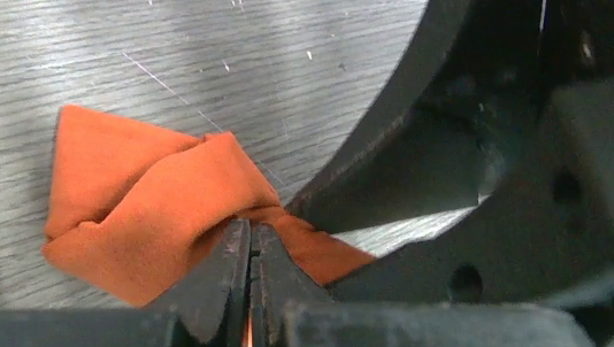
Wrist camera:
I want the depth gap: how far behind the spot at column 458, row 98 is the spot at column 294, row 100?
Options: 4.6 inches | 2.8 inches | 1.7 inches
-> 2.8 inches
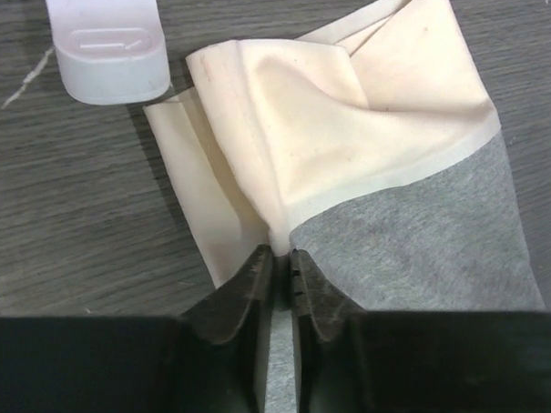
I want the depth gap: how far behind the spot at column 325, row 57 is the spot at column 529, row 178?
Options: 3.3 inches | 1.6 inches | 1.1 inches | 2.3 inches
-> 2.3 inches
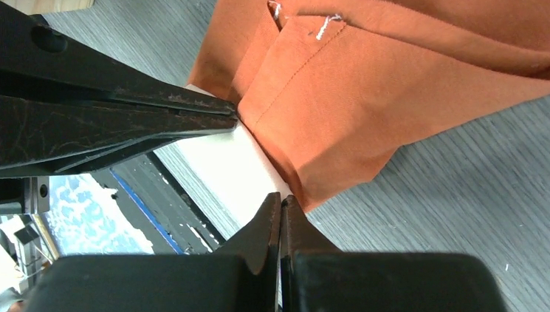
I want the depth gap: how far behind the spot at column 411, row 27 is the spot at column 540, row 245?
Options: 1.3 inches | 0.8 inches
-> 0.8 inches
